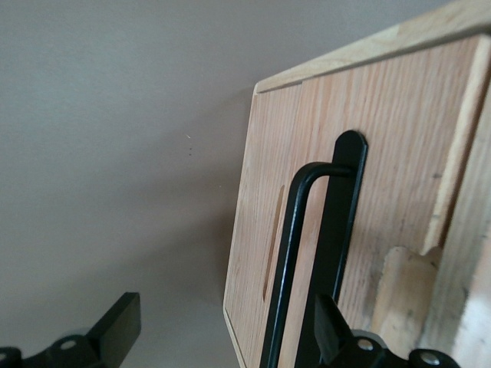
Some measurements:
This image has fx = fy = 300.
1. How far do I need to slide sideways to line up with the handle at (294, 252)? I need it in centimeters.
right 3.8
